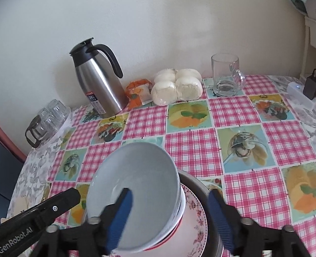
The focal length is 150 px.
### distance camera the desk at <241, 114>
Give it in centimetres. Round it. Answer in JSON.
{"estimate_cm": 35}

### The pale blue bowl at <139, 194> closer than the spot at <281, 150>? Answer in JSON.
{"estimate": true}

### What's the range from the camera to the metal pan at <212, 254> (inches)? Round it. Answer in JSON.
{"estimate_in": 5}

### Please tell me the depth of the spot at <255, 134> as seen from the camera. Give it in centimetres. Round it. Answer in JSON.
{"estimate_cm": 30}

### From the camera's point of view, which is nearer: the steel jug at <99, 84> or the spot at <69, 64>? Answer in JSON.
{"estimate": "steel jug at <99, 84>"}

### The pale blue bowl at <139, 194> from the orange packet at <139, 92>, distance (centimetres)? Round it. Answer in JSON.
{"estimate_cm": 39}

